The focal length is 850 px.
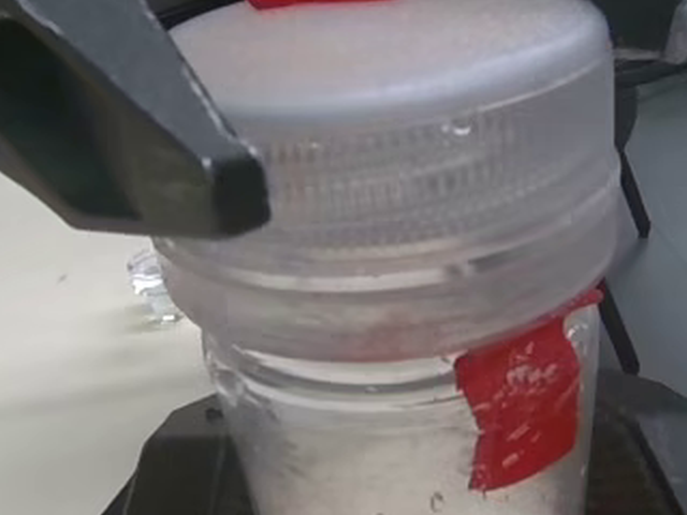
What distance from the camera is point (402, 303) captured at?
58mm

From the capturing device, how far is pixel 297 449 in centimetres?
6.4

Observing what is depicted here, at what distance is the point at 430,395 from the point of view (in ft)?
0.200

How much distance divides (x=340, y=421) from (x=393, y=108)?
2.4 centimetres

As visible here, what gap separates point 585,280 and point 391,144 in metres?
0.020

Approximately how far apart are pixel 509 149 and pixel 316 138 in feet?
0.040

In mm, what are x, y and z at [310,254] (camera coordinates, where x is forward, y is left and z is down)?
(56, 2, 0)

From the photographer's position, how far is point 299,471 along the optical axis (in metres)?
0.065

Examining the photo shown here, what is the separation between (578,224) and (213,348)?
0.029 meters

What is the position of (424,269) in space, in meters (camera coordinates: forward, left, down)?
(0.056, -0.005, 0.001)

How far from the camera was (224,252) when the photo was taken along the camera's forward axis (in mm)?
59

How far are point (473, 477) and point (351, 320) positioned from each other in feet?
0.052

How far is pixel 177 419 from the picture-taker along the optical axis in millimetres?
76

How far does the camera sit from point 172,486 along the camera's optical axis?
67 mm

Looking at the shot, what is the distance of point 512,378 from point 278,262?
0.019 metres

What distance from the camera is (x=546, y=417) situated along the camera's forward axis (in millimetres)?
63

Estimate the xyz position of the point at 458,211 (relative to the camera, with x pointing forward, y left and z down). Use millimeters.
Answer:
(55, -7, -3)

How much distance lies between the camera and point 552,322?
2.48 inches
